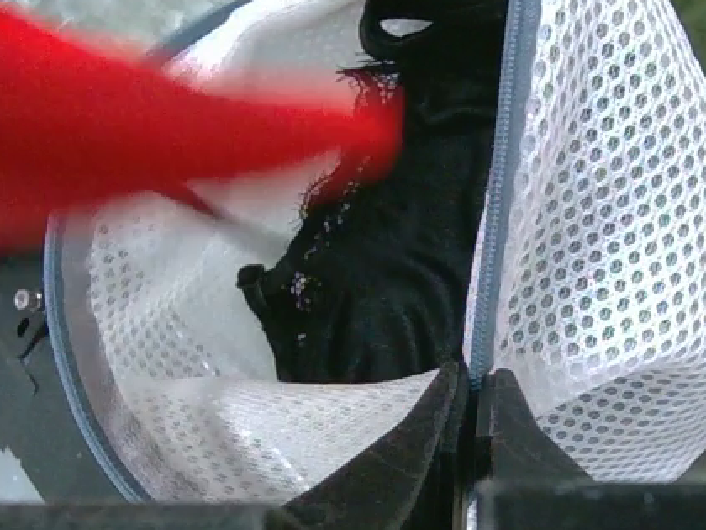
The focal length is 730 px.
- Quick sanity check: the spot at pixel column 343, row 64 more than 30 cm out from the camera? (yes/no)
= no
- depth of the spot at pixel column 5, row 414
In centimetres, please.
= 41.5
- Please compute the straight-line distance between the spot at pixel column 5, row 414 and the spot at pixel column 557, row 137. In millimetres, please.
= 364
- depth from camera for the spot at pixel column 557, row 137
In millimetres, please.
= 138
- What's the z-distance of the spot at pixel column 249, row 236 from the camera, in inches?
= 9.4
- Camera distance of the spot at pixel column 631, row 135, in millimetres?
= 141
